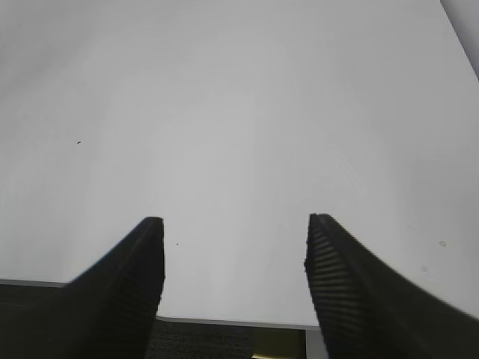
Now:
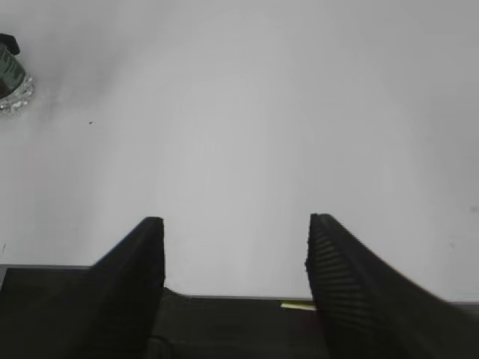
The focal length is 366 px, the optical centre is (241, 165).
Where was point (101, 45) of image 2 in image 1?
[94, 66]
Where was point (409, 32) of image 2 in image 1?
[384, 75]
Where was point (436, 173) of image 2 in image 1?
[409, 202]
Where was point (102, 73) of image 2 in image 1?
[93, 91]
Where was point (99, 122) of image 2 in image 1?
[85, 136]
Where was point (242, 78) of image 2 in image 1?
[229, 105]
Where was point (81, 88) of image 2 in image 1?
[70, 103]
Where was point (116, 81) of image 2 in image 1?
[106, 99]
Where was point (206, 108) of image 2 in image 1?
[192, 130]
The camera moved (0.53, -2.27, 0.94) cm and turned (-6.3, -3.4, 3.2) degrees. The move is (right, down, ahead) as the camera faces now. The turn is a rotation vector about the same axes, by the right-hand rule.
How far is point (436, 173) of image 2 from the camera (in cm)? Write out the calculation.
Match in image 1: (409, 202)
Lens distortion: small
Without the rotation = (409, 202) rotated by (6.3, 3.4, -3.2) degrees = (436, 152)
Disparity in y = 152 - 173 = -21 px
Pixels from centre = 152 - 165 = -13 px
Depth = (focal length × move down - pixels from centre × move ahead) / disparity = (366 × (-2.27) - (-13) × 0.94) / (-21) = (-830.82 - (-12.22)) / (-21) = -818.6 / (-21) = 39.0 cm
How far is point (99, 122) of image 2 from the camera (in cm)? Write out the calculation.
Match in image 1: (85, 136)
Lens distortion: small
Without the rotation = (85, 136) rotated by (6.3, 3.4, -3.2) degrees = (106, 104)
Disparity in y = 104 - 122 = -18 px
Pixels from centre = 104 - 165 = -61 px
Depth = (focal length × move down - pixels from centre × move ahead) / disparity = (366 × (-2.27) - (-61) × 0.94) / (-18) = (-830.82 - (-57.34)) / (-18) = -773.48 / (-18) = 43.0 cm
